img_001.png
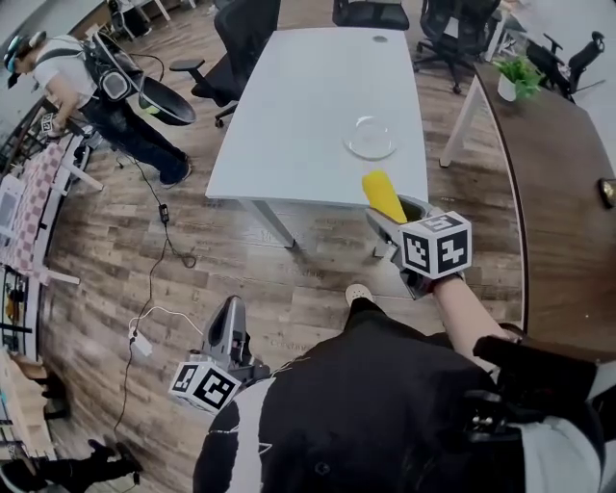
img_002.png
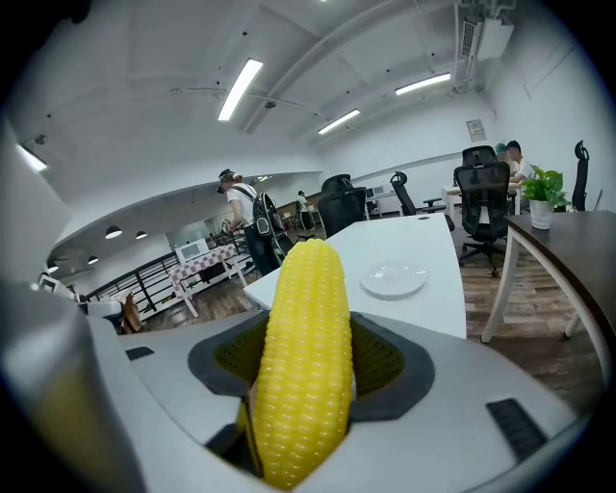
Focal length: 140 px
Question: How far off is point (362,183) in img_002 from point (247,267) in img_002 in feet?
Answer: 14.4

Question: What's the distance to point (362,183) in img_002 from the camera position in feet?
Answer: 15.1

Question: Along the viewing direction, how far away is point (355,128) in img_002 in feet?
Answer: 12.7

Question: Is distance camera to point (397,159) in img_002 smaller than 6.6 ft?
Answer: Nope.

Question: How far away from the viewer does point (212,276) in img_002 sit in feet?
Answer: 9.3

